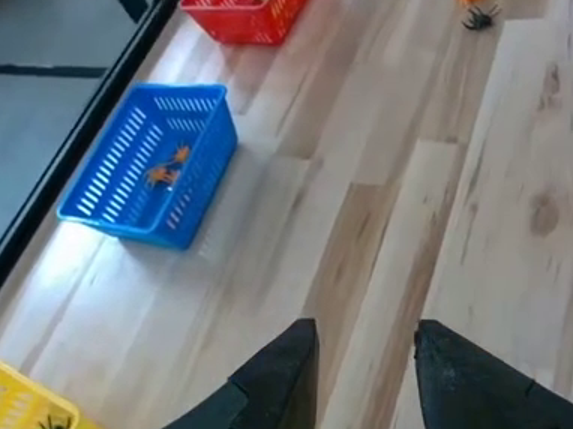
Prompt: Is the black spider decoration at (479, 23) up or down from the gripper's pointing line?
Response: up

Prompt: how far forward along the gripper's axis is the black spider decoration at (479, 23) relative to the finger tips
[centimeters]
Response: ~40 centimeters

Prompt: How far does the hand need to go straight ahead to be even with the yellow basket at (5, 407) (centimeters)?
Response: ~21 centimeters

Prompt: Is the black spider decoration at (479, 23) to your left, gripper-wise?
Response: no

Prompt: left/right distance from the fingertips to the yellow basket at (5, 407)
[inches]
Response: 10 inches to the left

